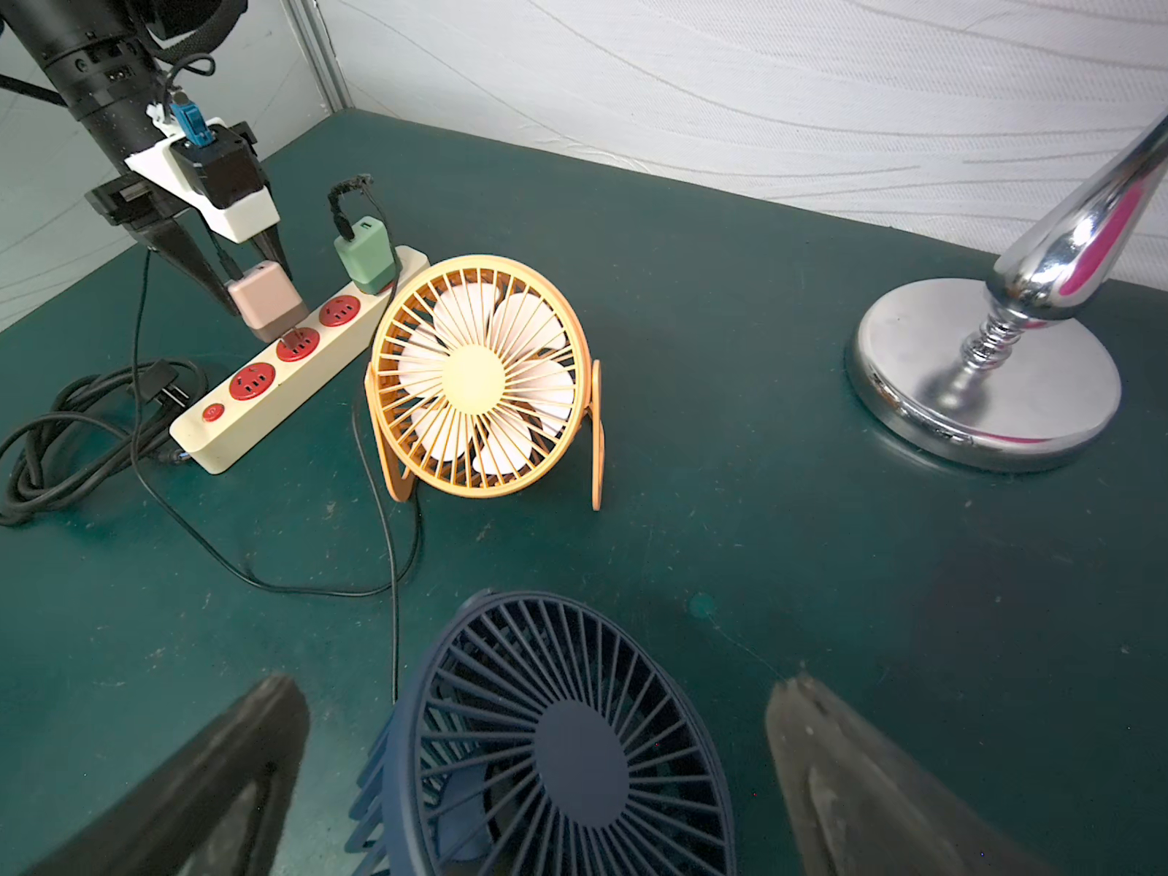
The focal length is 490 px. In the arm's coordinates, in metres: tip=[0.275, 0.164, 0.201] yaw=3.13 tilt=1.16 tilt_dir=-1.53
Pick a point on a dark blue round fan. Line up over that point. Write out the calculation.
Dark blue round fan: at (543, 761)
Spot straight below the gripper: (555, 776)
Error right in the image ≈ -0.003 m
Error up in the image ≈ 0.004 m
Image right, in the arm's axes = (cos(yaw), sin(yaw)) = (cos(3.13), sin(3.13)) = (-1.000, 0.012)
Image up, in the arm's axes = (-sin(yaw), cos(yaw)) = (-0.012, -1.000)
Move = error right · image right + error up · image up = -0.003 · (-1.000, 0.012) + 0.004 · (-0.012, -1.000) = (0.003, -0.004) m
Goal = tip + move = (0.275, 0.164) + (0.003, -0.004) = (0.278, 0.160) m
Distance to move = √(0.003² + (-0.004)²) = 0.005 m
Already lined up (within 0.02 m)? 0.005 < 0.02, so yes
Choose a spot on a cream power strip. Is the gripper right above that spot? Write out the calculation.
Cream power strip: at (251, 403)
Spot straight below the gripper: (555, 776)
Error right in the image ≈ -0.238 m
Error up in the image ≈ 0.240 m
Image right, in the arm's axes = (cos(yaw), sin(yaw)) = (cos(3.13), sin(3.13)) = (-1.000, 0.012)
Image up, in the arm's axes = (-sin(yaw), cos(yaw)) = (-0.012, -1.000)
Move = error right · image right + error up · image up = -0.238 · (-1.000, 0.012) + 0.240 · (-0.012, -1.000) = (0.235, -0.243) m
Goal = tip + move = (0.275, 0.164) + (0.235, -0.243) = (0.510, -0.079) m
Distance to move = √(0.235² + (-0.243)²) = 0.338 m
Lined up (within 0.02 m)? 0.338 ≥ 0.02, so no
